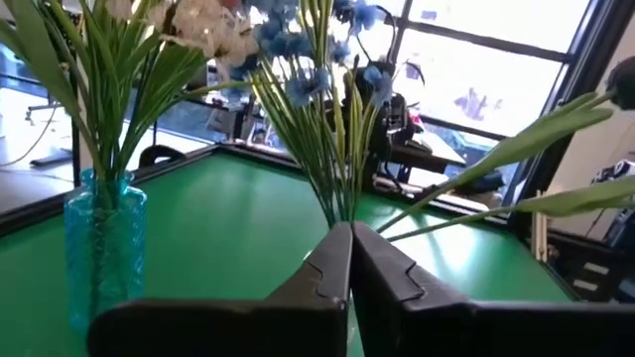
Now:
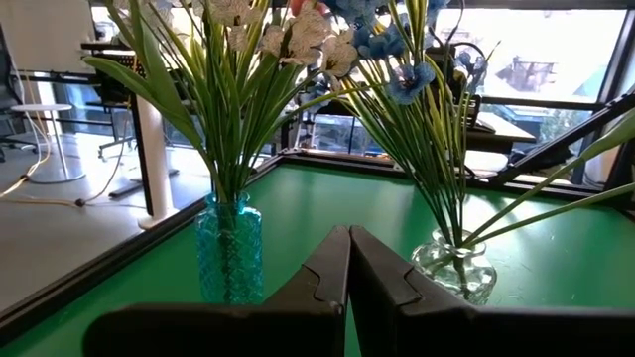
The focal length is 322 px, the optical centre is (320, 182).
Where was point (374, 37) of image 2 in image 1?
[281, 33]
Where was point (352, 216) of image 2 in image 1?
[273, 214]
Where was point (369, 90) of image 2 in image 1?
[272, 86]
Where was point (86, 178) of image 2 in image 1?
[5, 140]
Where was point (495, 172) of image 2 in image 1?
[421, 188]
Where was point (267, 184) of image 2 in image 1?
[197, 172]
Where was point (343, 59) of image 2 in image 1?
[236, 48]
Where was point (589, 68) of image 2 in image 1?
[527, 109]
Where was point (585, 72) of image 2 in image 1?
[523, 112]
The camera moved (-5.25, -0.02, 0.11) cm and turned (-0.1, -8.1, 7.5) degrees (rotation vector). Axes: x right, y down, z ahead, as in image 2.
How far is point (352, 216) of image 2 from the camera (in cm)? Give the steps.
Same point in image 1: (273, 214)
Lens distortion: small
Without the rotation = (273, 214) rotated by (0.1, 8.1, -7.5) degrees = (323, 216)
Shift in x = 323 - 352 = -29 px
Pixels from centre = 323 - 320 = 3 px
Depth = (focal length × move right - pixels from centre × move ahead) / shift = (322 × (-5.25) - 3 × 0.11) / (-29) = (-1690.5 - 0.33) / (-29) = -1690.83 / (-29) = 58.3 cm
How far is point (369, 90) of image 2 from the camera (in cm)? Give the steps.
Same point in image 1: (272, 86)
Lens distortion: small
Without the rotation = (272, 86) rotated by (0.1, 8.1, -7.5) degrees = (306, 91)
Shift in x = 306 - 369 = -63 px
Pixels from centre = 306 - 320 = -14 px
Depth = (focal length × move right - pixels from centre × move ahead) / shift = (322 × (-5.25) - (-14) × 0.11) / (-63) = (-1690.5 - (-1.54)) / (-63) = -1688.96 / (-63) = 26.8 cm
